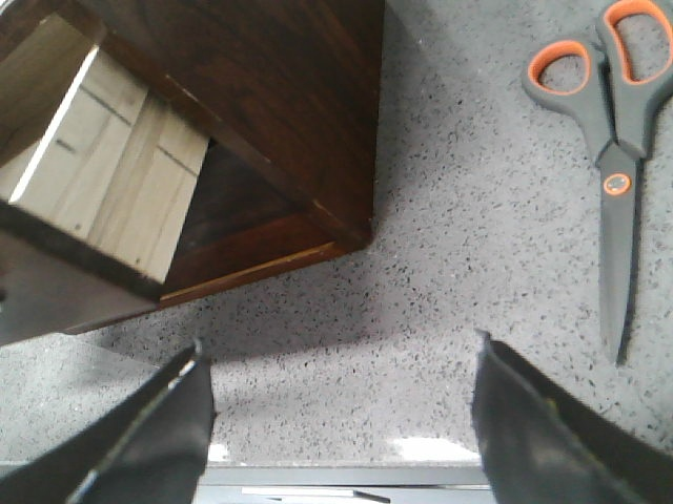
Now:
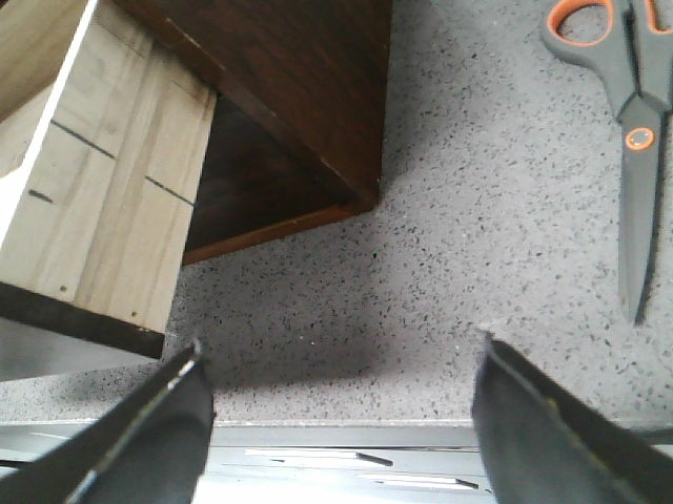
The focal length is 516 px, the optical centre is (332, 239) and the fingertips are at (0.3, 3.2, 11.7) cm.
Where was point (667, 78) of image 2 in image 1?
[641, 126]
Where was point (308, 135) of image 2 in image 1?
[301, 179]
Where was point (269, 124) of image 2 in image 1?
[263, 169]
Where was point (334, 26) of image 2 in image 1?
[327, 75]
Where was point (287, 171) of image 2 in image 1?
[281, 212]
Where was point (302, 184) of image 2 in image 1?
[296, 224]
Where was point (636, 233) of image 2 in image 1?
[616, 275]
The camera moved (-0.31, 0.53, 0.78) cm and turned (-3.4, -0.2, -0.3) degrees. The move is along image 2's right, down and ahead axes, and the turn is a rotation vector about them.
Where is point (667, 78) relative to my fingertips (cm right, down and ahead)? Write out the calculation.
Same point in image 1: (641, 126)
Lens distortion: small
Without the rotation = (641, 126) rotated by (3.4, 0.2, 0.3) degrees = (649, 95)
Disparity in x = 649 − 667 = -18 px
Pixels from centre = 649 − 332 = 317 px
Depth = (focal length × move right − pixels from centre × move ahead) / disparity = (516 × (-0.31) − 317 × 0.78) / (-18) = (-159.96 − 247.26) / (-18) = -407.22 / (-18) = 22.6 cm
Right of the camera ≈ 14.5 cm
Down from the camera ≈ -7.0 cm
Offset = (right, down, depth) − fingertips = (14.5, -7.0, 22.6) − (0.3, 3.2, 11.7) = (14.2, -10.2, 10.9) cm
Between the fingers? no
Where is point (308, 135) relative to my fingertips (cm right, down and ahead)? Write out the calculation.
Same point in image 1: (301, 179)
Lens distortion: small
Without the rotation = (301, 179) rotated by (3.4, 0.2, 0.3) degrees = (303, 148)
Disparity in y = 148 − 135 = 13 px
Pixels from centre = 148 − 239 = -91 px
Depth = (focal length × move down − pixels from centre × move ahead) / disparity = (516 × 0.53 − (-91) × 0.78) / 13 = (273.48 − (-70.98)) / 13 = 344.46 / 13 = 26.5 cm
Right of the camera = (x − centre x) × depth / focal length = (308 − 332) × 26.5 / 516 = -1.2 cm
Down from the camera = (y − centre y) × depth / focal length = (135 − 239) × 26.5 / 516 = -5.3 cm
Offset = (right, down, depth) − fingertips = (-1.2, -5.3, 26.5) − (0.3, 3.2, 11.7) = (-1.5, -8.5, 14.8) cm
Between the fingers? no
